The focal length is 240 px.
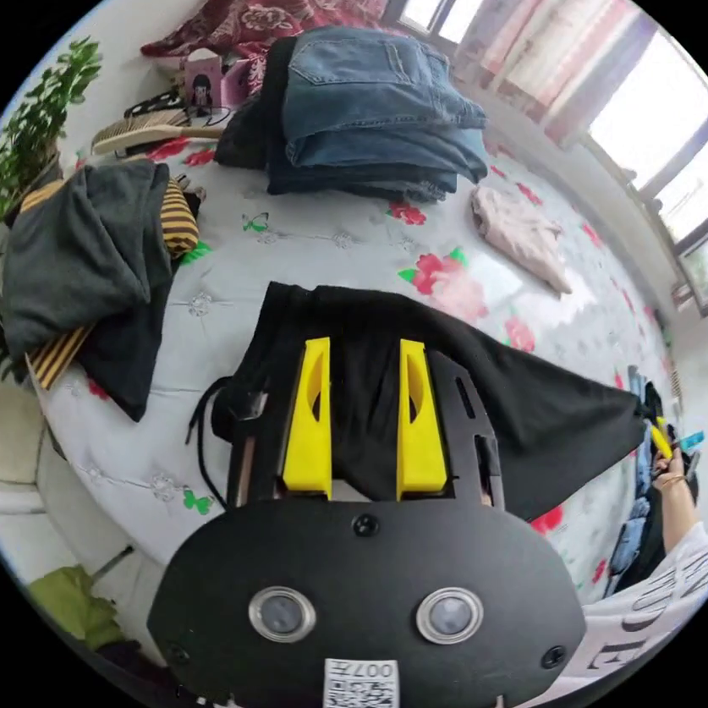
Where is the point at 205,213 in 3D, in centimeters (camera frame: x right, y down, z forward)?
(-26.6, -24.0, 32.6)

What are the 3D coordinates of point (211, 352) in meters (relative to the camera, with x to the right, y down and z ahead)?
(-0.179, -0.001, 0.271)

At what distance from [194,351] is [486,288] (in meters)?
0.501

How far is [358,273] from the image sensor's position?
352 mm

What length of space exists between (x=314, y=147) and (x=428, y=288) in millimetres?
280

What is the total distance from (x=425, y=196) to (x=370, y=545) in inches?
22.58

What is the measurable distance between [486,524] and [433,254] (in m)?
0.442

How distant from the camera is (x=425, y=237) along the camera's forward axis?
0.415 metres

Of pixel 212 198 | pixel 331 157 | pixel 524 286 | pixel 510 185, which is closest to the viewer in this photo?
pixel 331 157

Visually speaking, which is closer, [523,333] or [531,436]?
[531,436]

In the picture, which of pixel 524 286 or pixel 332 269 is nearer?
pixel 332 269

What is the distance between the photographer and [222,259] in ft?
1.015

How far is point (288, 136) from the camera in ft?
0.768

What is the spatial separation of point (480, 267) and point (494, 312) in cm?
10.5

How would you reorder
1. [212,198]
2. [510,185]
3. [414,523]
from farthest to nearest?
[510,185], [212,198], [414,523]

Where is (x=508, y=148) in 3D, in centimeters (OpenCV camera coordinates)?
(84.9, -114.5, 82.9)

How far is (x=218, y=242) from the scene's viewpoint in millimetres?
316

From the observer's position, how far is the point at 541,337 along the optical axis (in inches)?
15.96

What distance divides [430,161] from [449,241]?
0.576 ft

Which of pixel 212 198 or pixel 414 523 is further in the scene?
pixel 212 198

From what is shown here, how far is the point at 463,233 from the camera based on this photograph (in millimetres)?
450

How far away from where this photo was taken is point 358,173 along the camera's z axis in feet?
1.082

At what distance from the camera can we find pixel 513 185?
0.660m
